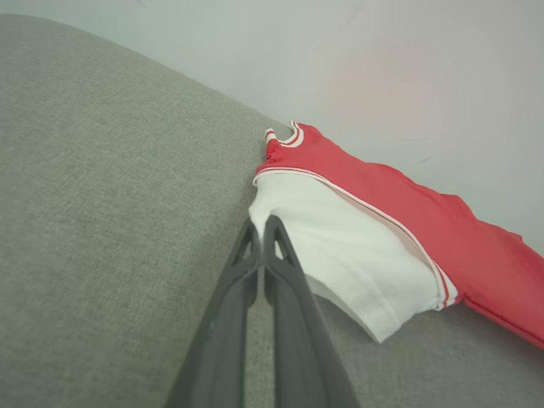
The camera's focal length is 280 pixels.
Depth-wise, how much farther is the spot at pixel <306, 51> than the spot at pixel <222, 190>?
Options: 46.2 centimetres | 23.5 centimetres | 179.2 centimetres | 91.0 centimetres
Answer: 23.5 centimetres
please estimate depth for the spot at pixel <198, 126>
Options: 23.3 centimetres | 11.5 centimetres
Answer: 23.3 centimetres
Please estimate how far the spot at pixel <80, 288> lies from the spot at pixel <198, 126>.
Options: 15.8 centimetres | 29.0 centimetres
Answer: 15.8 centimetres
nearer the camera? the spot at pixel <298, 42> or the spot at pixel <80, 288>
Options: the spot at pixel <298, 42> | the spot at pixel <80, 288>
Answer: the spot at pixel <80, 288>
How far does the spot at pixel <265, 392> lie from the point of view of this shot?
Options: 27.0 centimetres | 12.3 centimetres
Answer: 12.3 centimetres
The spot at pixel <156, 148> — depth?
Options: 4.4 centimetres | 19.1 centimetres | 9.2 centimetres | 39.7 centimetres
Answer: 19.1 centimetres
